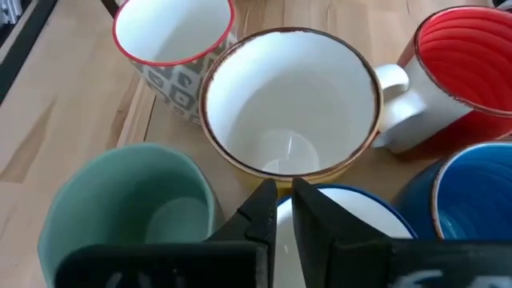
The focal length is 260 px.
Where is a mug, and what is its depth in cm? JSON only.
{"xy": [138, 199], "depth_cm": 19.3}
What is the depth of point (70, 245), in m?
0.138
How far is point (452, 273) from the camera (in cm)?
3.7
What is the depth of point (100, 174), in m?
0.153
